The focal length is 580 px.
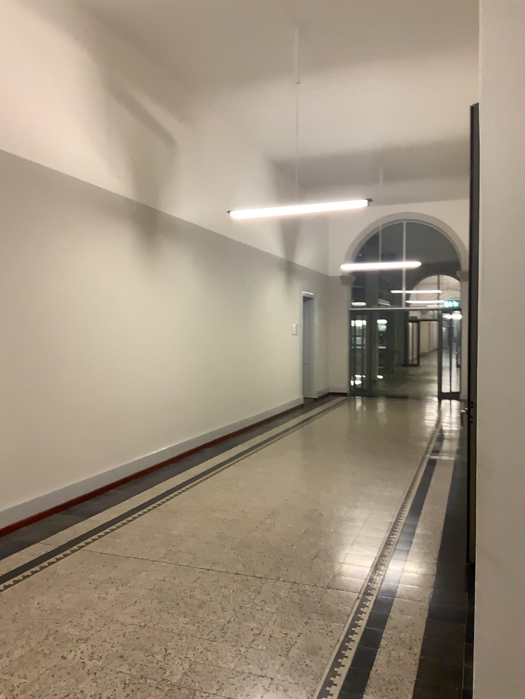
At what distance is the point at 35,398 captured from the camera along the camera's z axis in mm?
4859

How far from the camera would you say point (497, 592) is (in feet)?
4.26

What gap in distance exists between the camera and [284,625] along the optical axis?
308 centimetres

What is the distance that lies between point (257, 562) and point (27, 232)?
321 centimetres

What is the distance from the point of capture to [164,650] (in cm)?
284

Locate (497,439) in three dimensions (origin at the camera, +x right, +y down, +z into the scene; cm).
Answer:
(52, 22, 130)

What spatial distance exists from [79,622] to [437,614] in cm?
193

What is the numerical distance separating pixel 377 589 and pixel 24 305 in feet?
11.2

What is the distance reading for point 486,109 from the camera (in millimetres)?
1311

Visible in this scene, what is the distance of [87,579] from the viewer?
3641 mm

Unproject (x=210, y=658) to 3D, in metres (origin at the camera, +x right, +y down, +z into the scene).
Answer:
(-0.24, 1.51, 2.78)

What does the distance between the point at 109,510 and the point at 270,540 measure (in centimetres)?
152

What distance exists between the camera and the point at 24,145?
493 centimetres

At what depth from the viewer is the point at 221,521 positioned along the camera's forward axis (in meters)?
4.73

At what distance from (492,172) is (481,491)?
71cm

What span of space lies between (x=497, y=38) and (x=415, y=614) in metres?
2.90

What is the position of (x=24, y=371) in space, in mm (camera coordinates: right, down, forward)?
(-1937, 242, 4773)

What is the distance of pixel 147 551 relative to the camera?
4086mm
